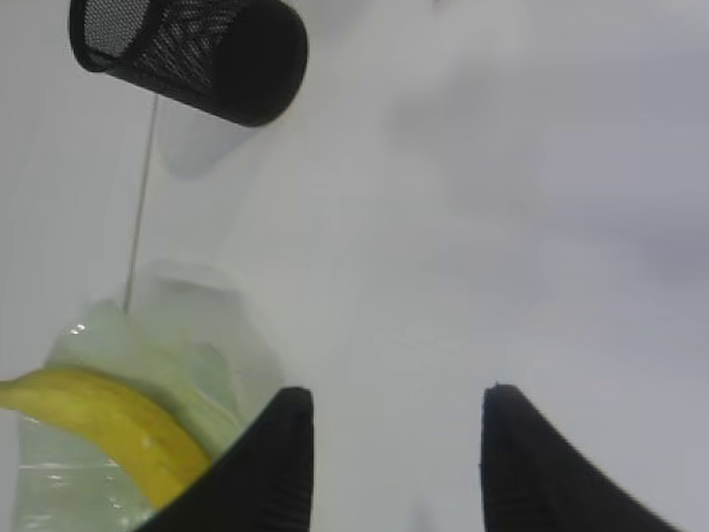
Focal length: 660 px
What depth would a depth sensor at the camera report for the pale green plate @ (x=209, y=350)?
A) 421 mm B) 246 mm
A) 421 mm
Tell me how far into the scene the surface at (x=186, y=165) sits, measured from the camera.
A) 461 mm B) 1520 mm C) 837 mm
A) 461 mm
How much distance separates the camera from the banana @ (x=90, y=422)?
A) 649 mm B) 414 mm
B) 414 mm
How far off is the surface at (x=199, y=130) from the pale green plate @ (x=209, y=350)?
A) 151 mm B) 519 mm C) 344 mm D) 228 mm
A) 151 mm
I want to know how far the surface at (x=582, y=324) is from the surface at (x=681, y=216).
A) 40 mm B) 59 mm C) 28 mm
B) 59 mm
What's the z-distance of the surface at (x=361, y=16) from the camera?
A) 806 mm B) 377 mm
B) 377 mm
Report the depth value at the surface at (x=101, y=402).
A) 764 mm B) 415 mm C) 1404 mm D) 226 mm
B) 415 mm
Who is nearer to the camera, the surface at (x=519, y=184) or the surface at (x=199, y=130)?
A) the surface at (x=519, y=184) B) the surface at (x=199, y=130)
A) the surface at (x=519, y=184)
